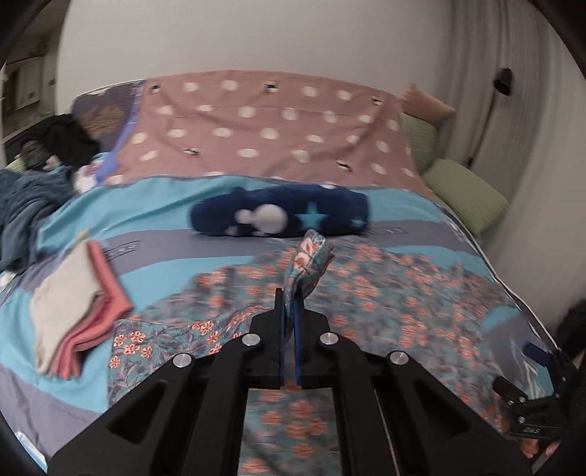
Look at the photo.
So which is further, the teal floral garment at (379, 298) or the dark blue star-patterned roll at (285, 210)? dark blue star-patterned roll
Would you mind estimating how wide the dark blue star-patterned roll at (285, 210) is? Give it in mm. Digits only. 96
